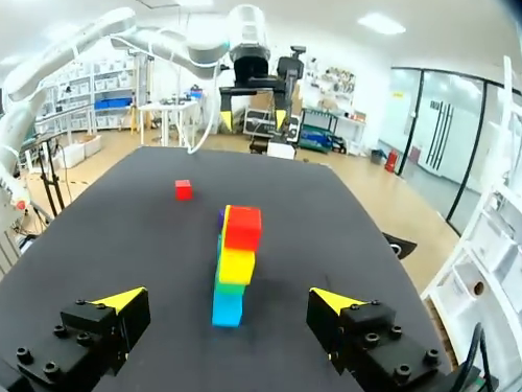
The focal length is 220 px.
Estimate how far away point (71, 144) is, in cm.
246.8
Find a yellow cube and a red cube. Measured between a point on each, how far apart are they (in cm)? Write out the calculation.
Yellow cube: at (237, 262), depth ≈ 19.6 cm
Red cube: at (244, 221), depth ≈ 19.0 cm
Offset across the image ≈ 3.9 cm
Depth offset = 19.6 - 19.0 = 0.6 cm
Total distance = sqrt(offset across the image^2 + depth offset^2) = sqrt(3.9^2 + 0.6^2) = 3.9 cm
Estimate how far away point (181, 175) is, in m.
0.53
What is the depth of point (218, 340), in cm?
20.7
